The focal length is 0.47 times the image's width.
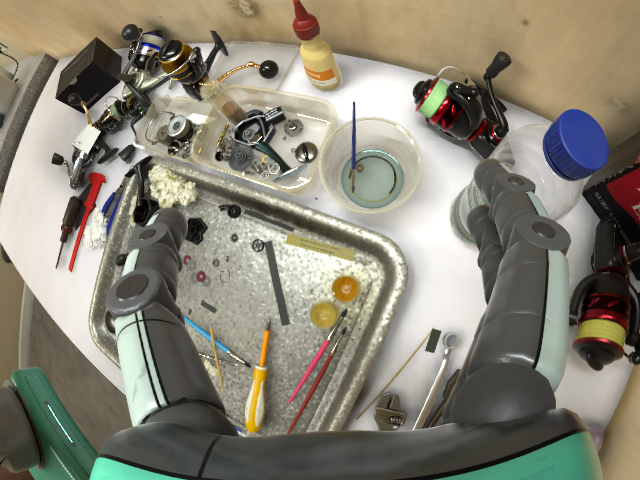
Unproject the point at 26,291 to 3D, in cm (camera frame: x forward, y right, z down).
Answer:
(144.6, -212.6, 37.3)

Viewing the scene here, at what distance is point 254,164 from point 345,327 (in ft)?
0.695

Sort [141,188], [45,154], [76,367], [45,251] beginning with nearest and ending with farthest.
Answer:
[141,188], [45,251], [45,154], [76,367]

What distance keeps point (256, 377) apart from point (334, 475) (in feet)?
1.031

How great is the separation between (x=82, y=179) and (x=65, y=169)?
0.105 meters

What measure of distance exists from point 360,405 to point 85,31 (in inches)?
33.55

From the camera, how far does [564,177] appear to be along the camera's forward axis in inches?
4.39

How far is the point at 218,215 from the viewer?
356 millimetres

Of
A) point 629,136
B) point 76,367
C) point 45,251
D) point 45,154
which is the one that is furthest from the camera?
point 76,367

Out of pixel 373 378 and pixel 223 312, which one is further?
pixel 223 312

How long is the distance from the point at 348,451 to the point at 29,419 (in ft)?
2.073

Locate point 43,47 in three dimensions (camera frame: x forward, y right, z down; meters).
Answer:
(0.499, -0.822, -0.572)

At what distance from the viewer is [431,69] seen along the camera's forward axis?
312mm

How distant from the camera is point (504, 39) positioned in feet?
0.692

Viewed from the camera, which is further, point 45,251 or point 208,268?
point 45,251

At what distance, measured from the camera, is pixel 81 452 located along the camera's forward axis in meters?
0.298

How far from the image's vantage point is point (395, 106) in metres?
0.327

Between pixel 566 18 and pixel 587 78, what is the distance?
7.8 centimetres

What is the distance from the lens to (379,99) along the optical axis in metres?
0.333

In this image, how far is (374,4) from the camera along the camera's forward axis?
0.795 ft

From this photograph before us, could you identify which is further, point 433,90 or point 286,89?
point 286,89

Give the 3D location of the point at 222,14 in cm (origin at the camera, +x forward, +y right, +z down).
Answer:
(32.4, -13.5, -31.2)

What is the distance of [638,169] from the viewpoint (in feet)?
0.531
